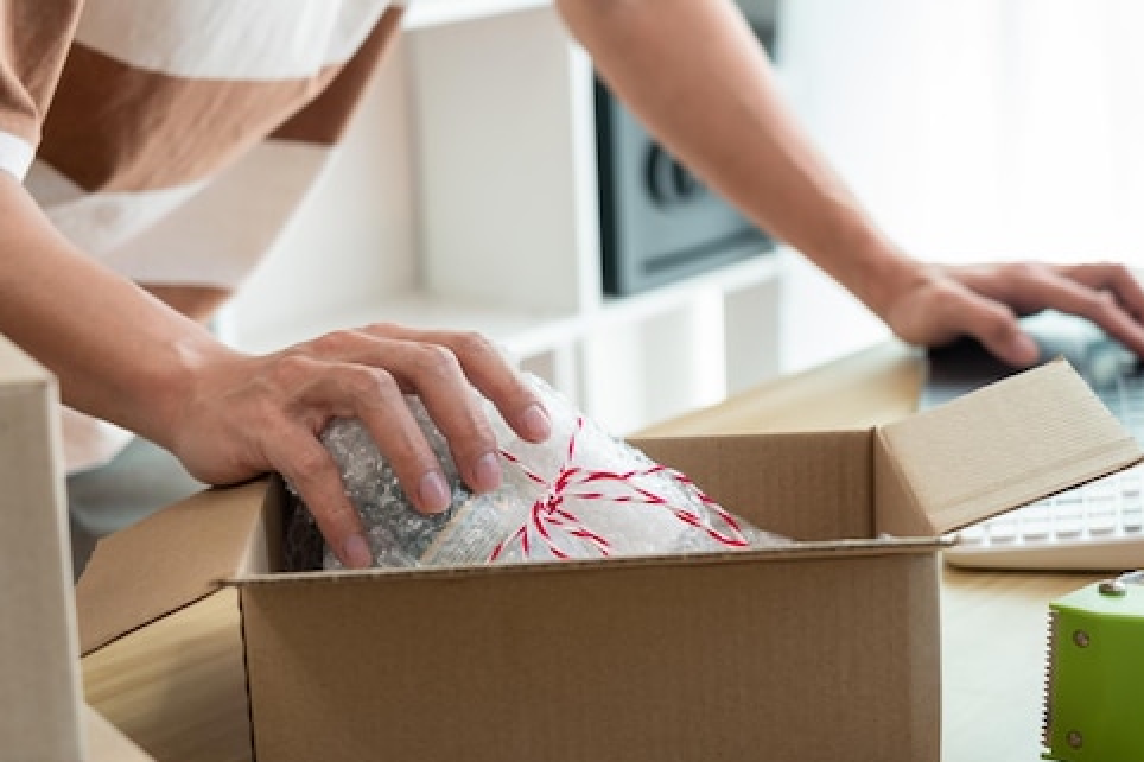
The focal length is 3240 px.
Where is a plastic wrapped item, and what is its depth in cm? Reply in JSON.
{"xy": [535, 499], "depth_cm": 125.5}
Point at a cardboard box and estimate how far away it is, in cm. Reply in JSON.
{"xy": [627, 620], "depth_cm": 118.6}
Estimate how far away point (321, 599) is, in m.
1.177
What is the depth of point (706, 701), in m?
1.200
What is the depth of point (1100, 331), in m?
1.748
